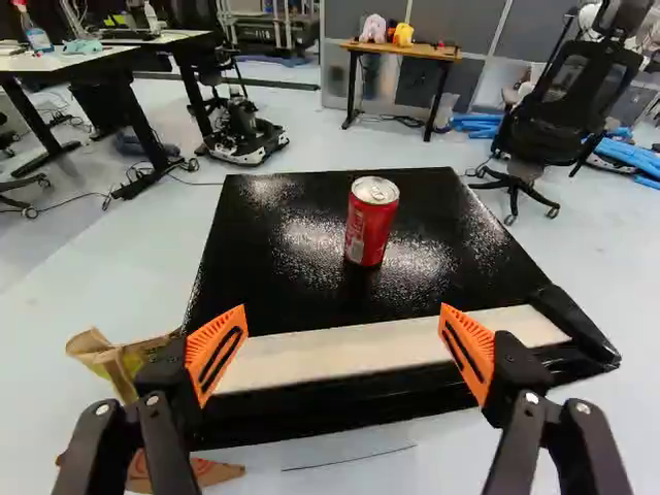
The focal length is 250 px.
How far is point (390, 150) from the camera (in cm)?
234.5
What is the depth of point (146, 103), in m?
2.93
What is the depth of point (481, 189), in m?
1.87
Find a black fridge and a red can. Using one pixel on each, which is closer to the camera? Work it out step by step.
Black fridge: pixel (270, 253), depth ≈ 34.2 cm
Red can: pixel (371, 221), depth ≈ 27.8 cm
Comparison: 27.8 < 34.2
Answer: red can
